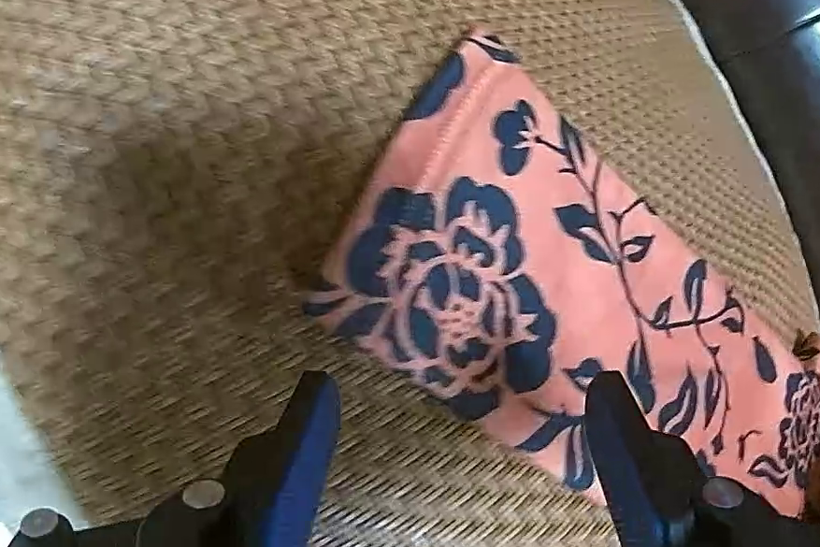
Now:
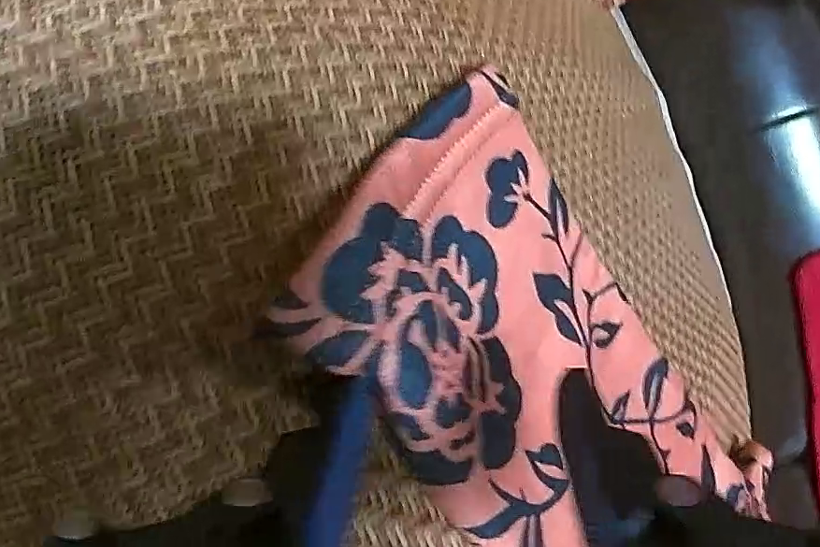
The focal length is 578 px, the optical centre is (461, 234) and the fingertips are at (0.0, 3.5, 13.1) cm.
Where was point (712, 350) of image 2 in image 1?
[763, 248]
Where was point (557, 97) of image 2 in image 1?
[576, 33]
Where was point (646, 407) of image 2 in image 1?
[689, 309]
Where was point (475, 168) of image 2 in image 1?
[481, 128]
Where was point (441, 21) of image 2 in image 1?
out of view
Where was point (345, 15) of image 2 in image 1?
out of view
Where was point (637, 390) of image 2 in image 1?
[678, 295]
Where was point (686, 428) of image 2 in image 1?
[733, 324]
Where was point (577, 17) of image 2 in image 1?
out of view
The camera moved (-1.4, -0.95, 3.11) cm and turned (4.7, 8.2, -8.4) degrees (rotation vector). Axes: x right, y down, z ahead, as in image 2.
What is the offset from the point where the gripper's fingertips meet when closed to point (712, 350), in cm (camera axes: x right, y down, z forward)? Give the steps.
Match in image 1: (763, 248)
Lens distortion: too large to triangulate
Depth by eye ≈ 32.5 cm
Right of the camera ≈ 15.3 cm
Down from the camera ≈ 7.1 cm
From the fingertips = (right, down, depth) − fingertips = (15.3, 7.1, 32.5) − (0.0, 3.5, 13.1) = (15.3, 3.6, 19.4) cm
Is that point where the fingertips would close? no
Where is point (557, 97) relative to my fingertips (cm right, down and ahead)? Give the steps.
Match in image 1: (576, 33)
Lens distortion: too large to triangulate
Depth by eye ≈ 24.3 cm
Right of the camera ≈ 4.2 cm
Down from the camera ≈ -5.9 cm
From the fingertips = (right, down, depth) − fingertips = (4.2, -5.9, 24.3) − (0.0, 3.5, 13.1) = (4.2, -9.4, 11.2) cm
Is that point where the fingertips would close? no
